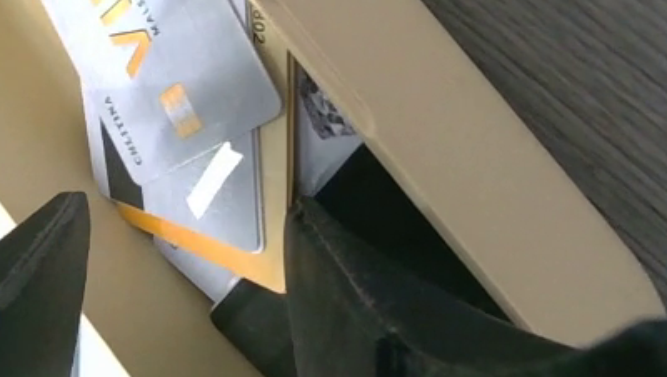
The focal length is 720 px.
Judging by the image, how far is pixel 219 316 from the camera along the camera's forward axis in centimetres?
18.6

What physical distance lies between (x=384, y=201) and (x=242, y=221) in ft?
0.109

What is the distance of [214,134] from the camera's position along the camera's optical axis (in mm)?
148

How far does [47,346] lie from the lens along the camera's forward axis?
0.104 m

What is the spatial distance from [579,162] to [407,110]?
0.044 m

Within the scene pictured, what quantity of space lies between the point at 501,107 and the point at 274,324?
8.4cm

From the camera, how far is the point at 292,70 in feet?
0.438

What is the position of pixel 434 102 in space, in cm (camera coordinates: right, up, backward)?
(1.5, 1.3, -11.3)

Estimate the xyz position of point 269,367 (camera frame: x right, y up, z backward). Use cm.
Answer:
(-1.7, -4.5, -18.8)

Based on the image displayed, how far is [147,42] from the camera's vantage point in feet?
0.481

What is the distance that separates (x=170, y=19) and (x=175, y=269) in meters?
0.073

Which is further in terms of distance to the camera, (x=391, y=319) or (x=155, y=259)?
(x=155, y=259)

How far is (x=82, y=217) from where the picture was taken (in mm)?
131

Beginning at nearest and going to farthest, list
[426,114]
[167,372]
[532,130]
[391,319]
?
[391,319]
[426,114]
[532,130]
[167,372]

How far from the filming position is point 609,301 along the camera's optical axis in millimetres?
121

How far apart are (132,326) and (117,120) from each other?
5.1 cm

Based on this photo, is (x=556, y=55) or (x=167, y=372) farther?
(x=167, y=372)

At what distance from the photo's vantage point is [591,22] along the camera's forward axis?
125 millimetres

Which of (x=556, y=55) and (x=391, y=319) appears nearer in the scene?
(x=391, y=319)

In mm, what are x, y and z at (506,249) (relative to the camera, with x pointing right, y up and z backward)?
(24, -8, -110)

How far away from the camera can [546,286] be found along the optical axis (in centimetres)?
11.2

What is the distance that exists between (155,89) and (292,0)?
59 millimetres

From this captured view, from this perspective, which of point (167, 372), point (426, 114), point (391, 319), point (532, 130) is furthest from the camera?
point (167, 372)
